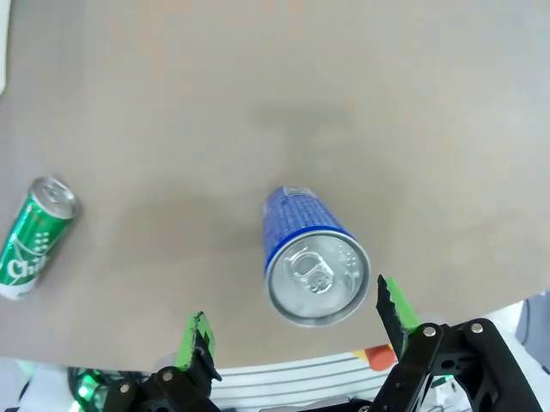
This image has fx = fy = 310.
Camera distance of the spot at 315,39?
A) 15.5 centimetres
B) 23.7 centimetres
B
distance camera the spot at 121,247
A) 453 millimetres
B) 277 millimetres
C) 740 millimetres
B
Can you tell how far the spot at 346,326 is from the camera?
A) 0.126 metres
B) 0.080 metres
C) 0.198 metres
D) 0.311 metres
D
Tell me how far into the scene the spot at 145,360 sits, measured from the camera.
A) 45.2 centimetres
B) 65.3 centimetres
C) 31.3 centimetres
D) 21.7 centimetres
C
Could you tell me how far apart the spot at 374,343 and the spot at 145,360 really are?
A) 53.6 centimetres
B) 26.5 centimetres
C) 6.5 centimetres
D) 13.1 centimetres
B
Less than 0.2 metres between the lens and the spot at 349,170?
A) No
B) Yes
A
